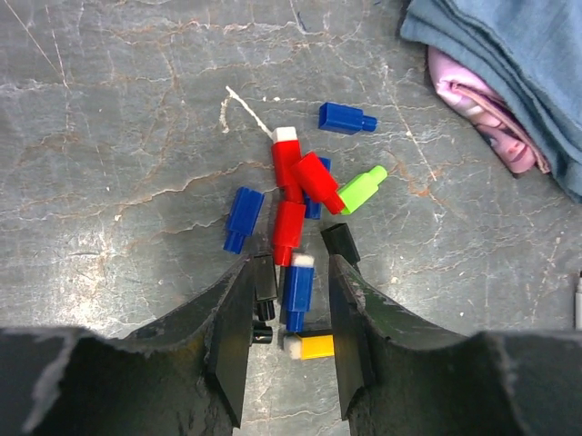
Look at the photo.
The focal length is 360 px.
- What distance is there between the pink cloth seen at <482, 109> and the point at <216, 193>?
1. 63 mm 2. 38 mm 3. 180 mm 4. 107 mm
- 3
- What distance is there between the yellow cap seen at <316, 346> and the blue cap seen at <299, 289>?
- 32 mm.
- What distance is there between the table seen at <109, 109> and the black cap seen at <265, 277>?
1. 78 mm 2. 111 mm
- 2
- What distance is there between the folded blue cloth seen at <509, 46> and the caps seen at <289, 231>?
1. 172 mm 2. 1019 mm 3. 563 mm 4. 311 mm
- 1
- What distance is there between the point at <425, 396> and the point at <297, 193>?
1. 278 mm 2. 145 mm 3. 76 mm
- 2
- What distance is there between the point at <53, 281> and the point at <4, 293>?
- 18 mm.
